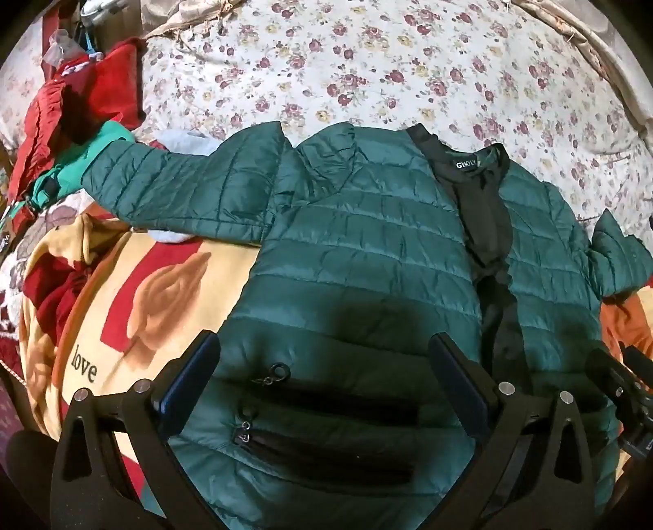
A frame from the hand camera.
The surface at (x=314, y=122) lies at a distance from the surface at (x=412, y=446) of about 44 cm.
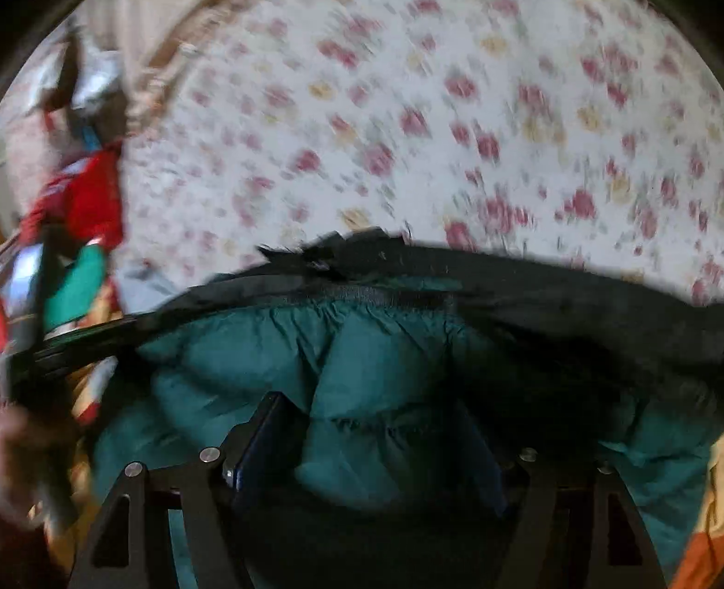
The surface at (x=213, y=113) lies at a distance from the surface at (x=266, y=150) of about 16 cm.
